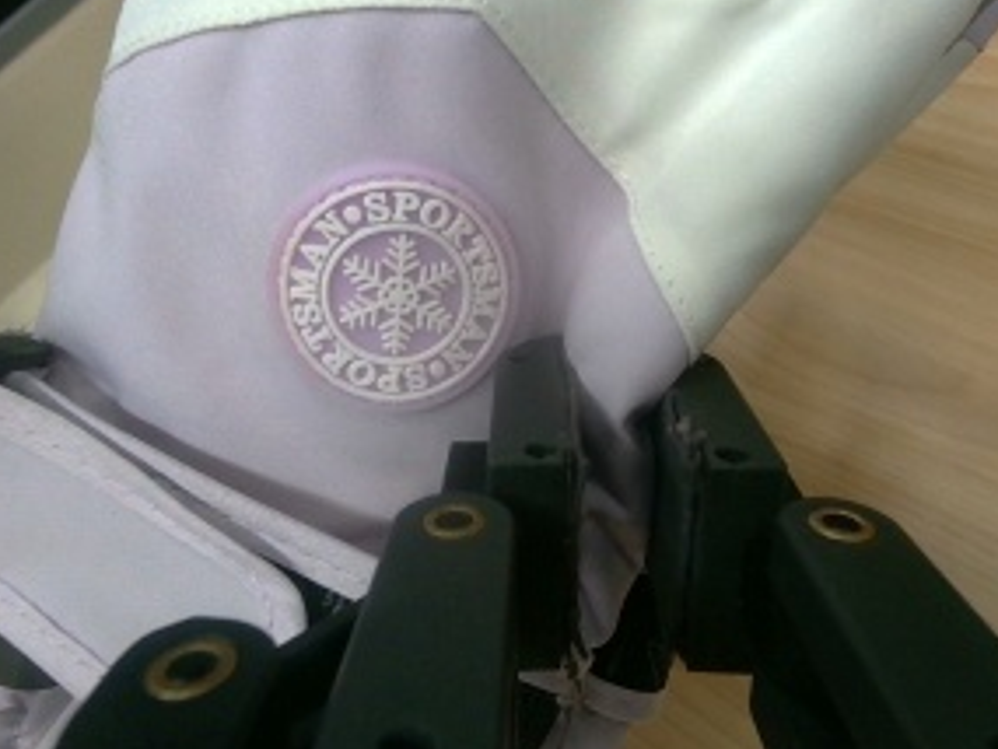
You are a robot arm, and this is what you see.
What's the minimum gripper opening that fits around the snowflake badge at (397, 257)? Measure in inches. Format: JSON -> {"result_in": 1.1}
